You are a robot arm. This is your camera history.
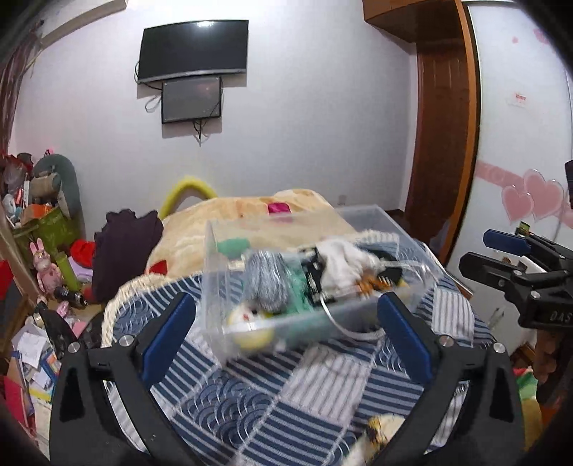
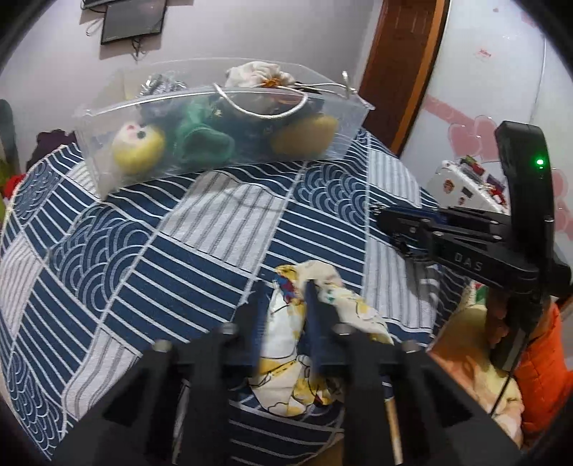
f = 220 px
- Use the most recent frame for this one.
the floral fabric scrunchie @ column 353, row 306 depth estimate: 10.4 centimeters
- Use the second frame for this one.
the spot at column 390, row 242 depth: 17.8 centimeters
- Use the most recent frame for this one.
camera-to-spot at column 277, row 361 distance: 8.7 centimeters
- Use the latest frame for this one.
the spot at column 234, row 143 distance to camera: 16.3 centimeters
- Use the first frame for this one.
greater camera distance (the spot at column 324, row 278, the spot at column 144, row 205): The spot at column 144, row 205
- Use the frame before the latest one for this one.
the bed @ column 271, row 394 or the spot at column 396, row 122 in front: The bed @ column 271, row 394
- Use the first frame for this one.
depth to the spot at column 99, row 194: 114.3 centimeters
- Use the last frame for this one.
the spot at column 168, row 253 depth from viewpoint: 12.5 centimeters
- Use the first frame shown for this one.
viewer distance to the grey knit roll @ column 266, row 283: 20.9 centimeters
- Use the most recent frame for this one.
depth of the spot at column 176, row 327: 10.2 centimeters
